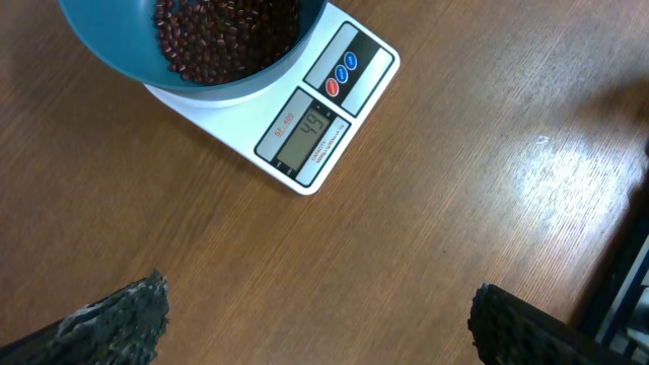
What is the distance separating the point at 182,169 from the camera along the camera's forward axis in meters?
0.288

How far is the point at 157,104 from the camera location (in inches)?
11.57

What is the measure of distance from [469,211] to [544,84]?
14.6cm

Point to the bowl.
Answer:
(193, 86)

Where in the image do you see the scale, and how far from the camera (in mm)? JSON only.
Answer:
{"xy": [304, 136], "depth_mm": 278}

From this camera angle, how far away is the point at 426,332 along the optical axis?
0.284 meters

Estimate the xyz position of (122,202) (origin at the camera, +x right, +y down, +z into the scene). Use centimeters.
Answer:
(-17.6, 1.7, 28.3)

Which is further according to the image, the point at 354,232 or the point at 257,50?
the point at 354,232

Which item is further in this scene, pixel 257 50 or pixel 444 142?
pixel 444 142

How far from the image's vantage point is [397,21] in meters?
0.313

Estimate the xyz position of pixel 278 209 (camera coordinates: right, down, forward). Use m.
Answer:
(-0.041, 0.023, 0.289)

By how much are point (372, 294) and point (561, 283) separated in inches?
6.79

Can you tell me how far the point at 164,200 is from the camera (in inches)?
11.21

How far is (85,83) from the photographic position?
0.293 m

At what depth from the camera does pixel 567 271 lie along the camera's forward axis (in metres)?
0.296

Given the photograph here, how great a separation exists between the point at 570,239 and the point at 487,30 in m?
0.212

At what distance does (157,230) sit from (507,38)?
1.217 ft

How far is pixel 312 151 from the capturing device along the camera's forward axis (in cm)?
27.8
